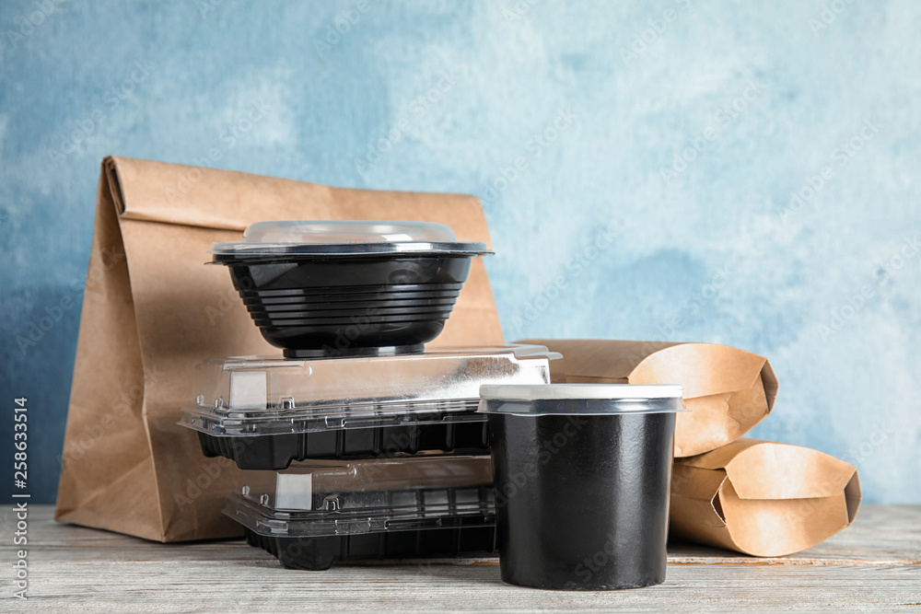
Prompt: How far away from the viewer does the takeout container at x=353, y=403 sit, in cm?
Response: It's roughly 66.4 cm from the lens.

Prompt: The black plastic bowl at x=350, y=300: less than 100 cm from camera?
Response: Yes.

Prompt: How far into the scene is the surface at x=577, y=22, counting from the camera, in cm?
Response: The surface at x=577, y=22 sits about 94.3 cm away.

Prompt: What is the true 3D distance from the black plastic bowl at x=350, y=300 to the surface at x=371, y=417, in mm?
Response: Around 62 mm, point to point.

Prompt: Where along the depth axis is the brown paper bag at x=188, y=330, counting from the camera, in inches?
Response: It's about 29.6 in away.

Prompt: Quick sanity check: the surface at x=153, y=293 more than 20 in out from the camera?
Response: Yes.

